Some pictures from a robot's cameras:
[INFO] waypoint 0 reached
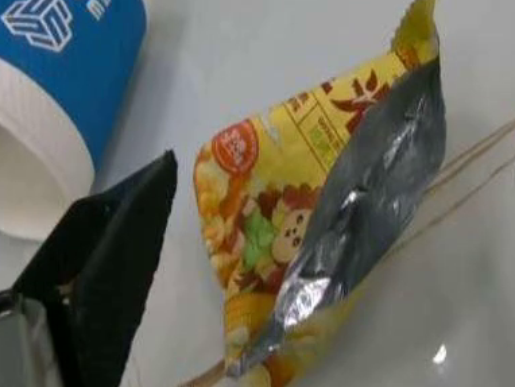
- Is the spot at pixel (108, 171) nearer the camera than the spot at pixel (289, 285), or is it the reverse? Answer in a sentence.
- The closer one is the spot at pixel (289, 285).
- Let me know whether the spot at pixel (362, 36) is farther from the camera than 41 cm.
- No
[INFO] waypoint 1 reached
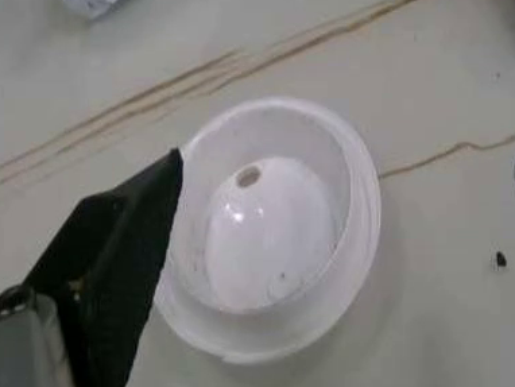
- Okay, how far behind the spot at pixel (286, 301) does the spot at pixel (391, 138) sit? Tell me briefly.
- 4.6 cm, approximately.
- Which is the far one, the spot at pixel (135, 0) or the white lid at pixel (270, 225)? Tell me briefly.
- Probably the spot at pixel (135, 0).
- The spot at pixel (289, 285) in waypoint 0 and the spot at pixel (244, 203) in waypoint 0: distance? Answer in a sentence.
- It's about 4.0 cm.
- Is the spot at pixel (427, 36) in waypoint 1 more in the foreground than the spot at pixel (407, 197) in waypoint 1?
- No
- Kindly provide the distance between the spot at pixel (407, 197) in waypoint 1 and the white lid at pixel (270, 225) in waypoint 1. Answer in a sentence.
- They're about 6.0 cm apart.
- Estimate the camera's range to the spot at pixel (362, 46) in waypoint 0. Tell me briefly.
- Roughly 19.5 cm from the viewpoint.
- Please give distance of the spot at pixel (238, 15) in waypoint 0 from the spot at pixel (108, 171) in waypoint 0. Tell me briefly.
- Around 9.6 cm, point to point.
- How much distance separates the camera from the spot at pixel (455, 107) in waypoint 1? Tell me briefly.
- Roughly 20.0 cm from the viewpoint.
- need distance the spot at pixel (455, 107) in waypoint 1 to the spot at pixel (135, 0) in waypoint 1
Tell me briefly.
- Estimated: 22.4 cm.
